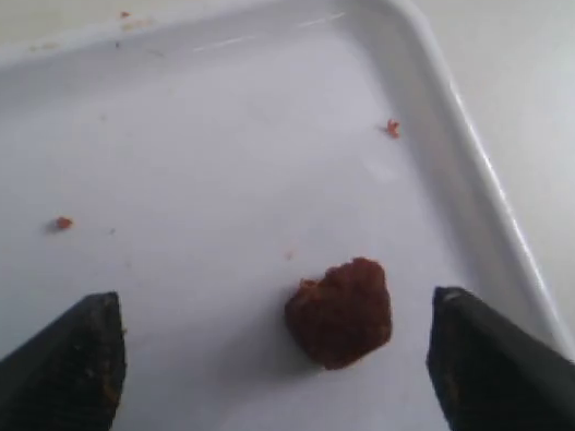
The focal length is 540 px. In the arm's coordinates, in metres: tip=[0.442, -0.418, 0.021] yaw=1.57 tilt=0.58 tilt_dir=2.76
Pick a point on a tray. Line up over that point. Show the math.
Tray: pixel (208, 140)
Spot straight below the gripper: (242, 317)
Error right in the image ≈ -0.011 m
Error up in the image ≈ 0.055 m
Image right, in the arm's axes = (cos(yaw), sin(yaw)) = (cos(1.57), sin(1.57)) = (0.001, 1.000)
Image up, in the arm's axes = (-sin(yaw), cos(yaw)) = (-1.000, 0.001)
Move = error right · image right + error up · image up = -0.011 · (0.001, 1.000) + 0.055 · (-1.000, 0.001) = (-0.055, -0.011) m
Goal = tip + move = (0.442, -0.418) + (-0.055, -0.011) = (0.387, -0.429) m
Distance to move = √((-0.055)² + (-0.011)²) = 0.056 m
Lined up already (within 0.02 m)? 0.056 ≥ 0.02, so no
